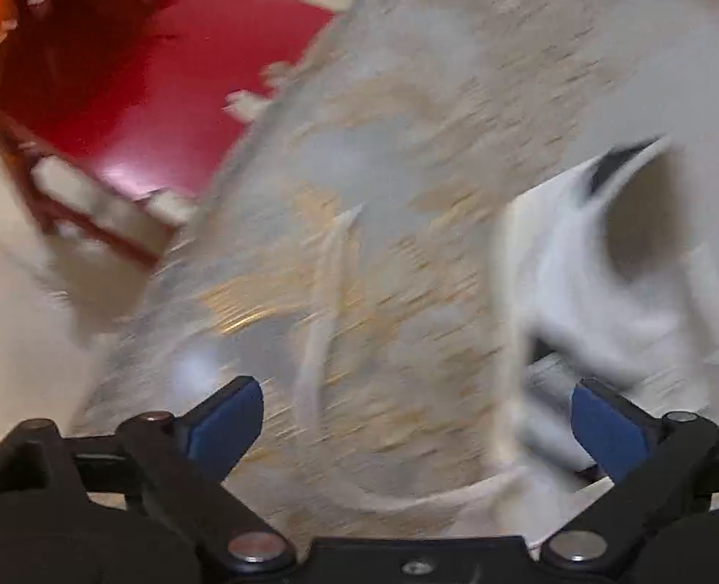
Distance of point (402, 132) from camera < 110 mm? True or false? false
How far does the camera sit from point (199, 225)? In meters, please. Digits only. 0.226
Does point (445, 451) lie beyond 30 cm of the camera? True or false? false
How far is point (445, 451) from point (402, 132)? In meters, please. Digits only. 0.157
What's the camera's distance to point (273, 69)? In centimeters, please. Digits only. 66.6
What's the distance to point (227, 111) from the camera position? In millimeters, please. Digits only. 629
